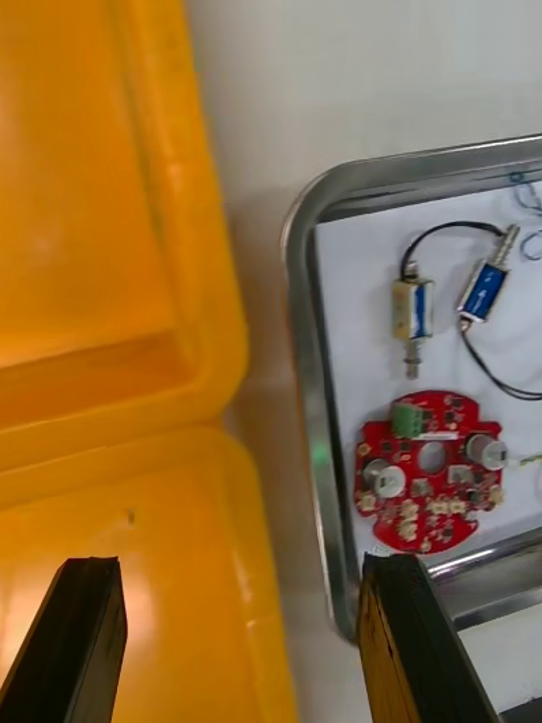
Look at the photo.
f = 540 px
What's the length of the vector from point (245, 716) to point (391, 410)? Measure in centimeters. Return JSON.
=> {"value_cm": 20.5}
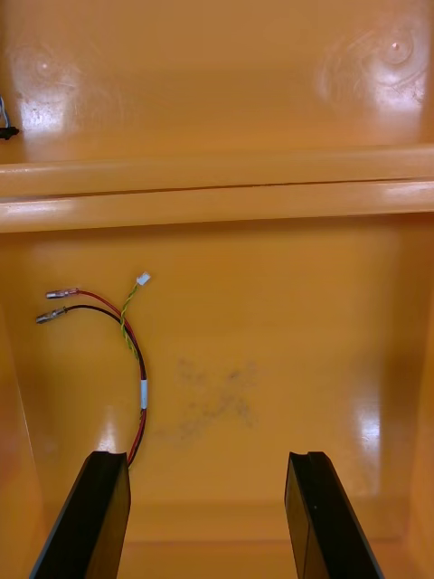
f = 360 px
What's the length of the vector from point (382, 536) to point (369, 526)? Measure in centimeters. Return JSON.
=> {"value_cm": 1.6}
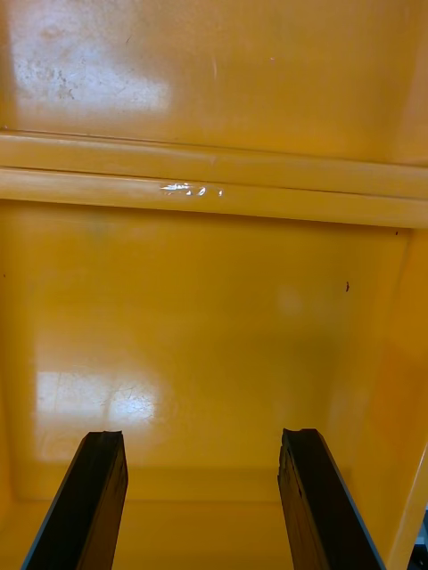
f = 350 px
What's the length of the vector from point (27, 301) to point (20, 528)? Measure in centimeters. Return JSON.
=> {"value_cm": 20.2}
